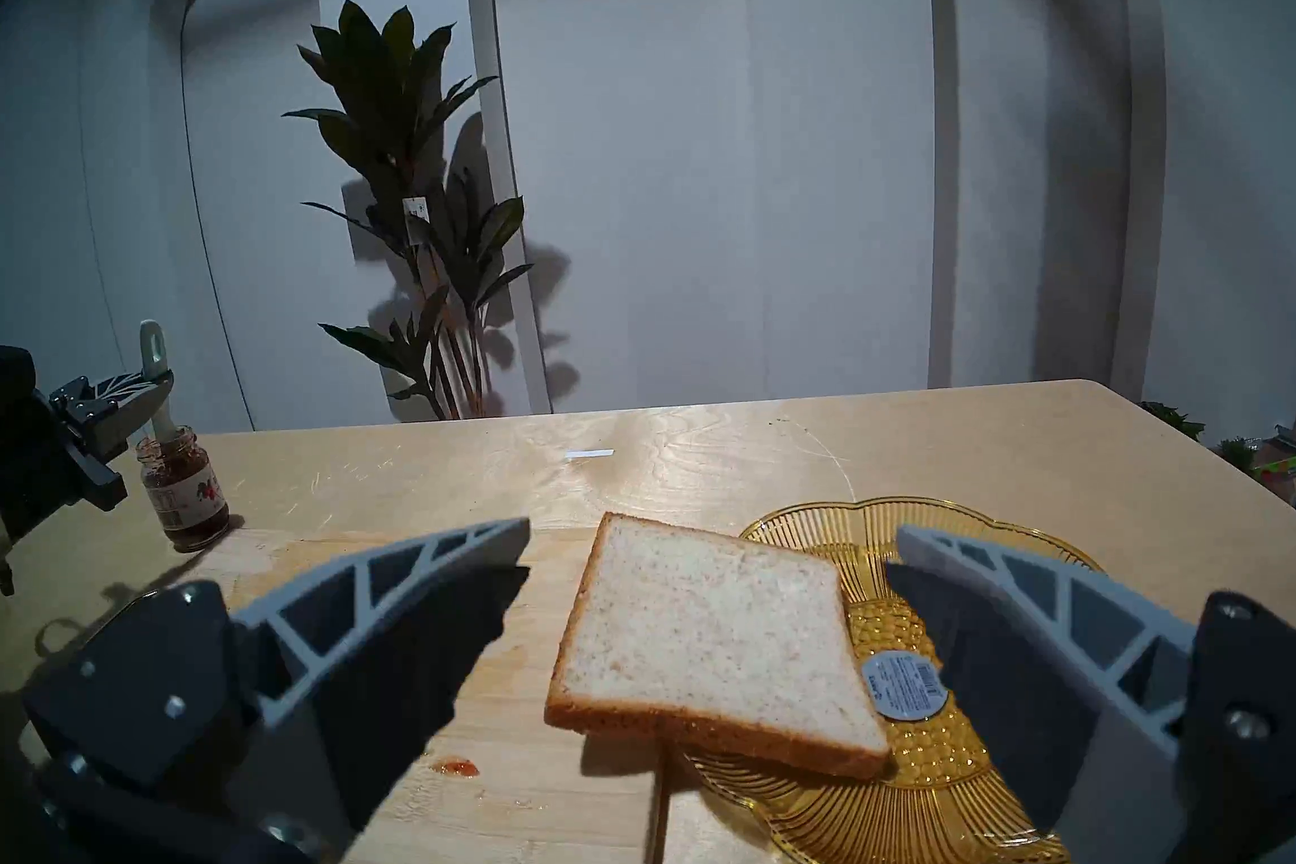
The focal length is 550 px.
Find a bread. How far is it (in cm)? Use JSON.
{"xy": [710, 640], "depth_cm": 22.4}
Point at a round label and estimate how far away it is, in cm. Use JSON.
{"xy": [906, 687], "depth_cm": 23.4}
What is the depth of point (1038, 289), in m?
1.832
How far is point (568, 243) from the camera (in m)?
1.819
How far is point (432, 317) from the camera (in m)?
1.425
